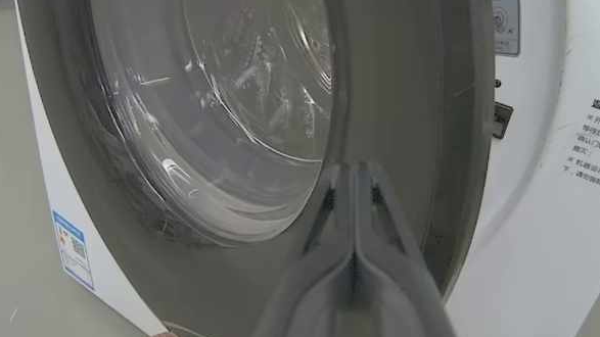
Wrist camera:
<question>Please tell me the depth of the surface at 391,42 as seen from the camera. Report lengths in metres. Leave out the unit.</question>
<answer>0.19</answer>
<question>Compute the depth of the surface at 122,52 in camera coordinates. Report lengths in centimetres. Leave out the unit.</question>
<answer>46</answer>
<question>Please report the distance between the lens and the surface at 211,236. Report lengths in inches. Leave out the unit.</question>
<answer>16</answer>
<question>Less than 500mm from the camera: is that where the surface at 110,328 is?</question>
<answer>nope</answer>
